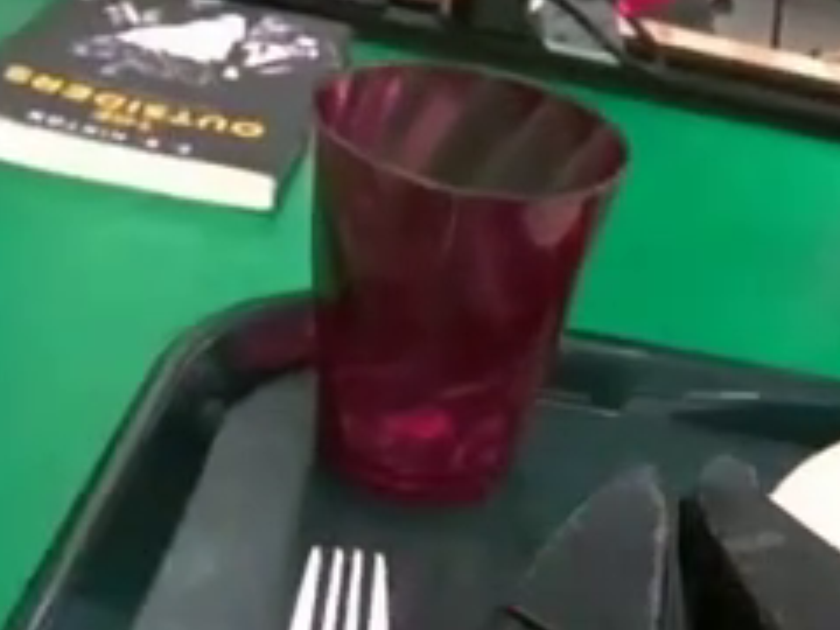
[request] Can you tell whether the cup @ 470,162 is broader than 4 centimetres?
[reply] Yes
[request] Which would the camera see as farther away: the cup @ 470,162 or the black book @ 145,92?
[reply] The black book
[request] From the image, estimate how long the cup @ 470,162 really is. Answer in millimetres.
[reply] 131 millimetres
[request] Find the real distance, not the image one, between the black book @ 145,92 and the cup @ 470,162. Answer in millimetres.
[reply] 248 millimetres
